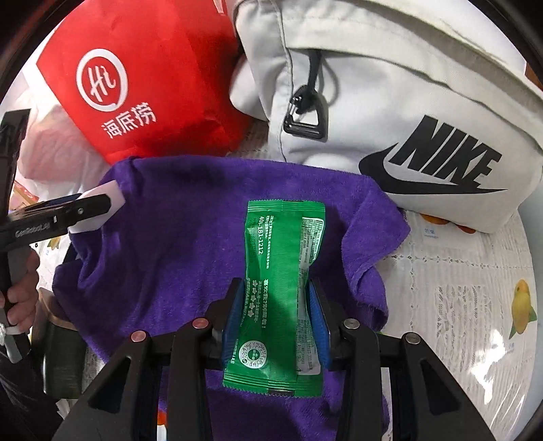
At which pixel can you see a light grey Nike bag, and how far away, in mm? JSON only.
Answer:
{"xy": [407, 112], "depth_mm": 93}

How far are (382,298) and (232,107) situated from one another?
0.735ft

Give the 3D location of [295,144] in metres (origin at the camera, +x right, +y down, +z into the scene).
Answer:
(0.015, -0.067, 0.152)

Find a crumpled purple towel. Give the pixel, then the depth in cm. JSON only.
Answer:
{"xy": [190, 237], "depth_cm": 18.3}

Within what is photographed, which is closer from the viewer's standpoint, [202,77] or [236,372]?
[236,372]

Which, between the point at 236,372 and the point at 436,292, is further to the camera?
the point at 436,292

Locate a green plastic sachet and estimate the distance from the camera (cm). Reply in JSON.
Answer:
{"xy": [281, 271], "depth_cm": 11.1}

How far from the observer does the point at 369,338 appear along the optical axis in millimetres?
66

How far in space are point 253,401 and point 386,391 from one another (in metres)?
0.095

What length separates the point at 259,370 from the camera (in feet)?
0.286

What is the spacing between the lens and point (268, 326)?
9.7cm

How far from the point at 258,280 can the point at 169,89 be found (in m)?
0.184

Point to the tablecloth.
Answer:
(468,288)

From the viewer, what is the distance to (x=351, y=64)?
0.090 m

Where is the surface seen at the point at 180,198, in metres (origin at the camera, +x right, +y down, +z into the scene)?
(-0.102, -0.034, 0.205)

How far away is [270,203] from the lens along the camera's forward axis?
0.136 meters

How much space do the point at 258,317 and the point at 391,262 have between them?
4.56 inches

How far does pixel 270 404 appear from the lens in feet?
0.350

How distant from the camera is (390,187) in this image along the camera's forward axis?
141 mm

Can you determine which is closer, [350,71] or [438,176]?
[350,71]

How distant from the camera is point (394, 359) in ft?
0.198
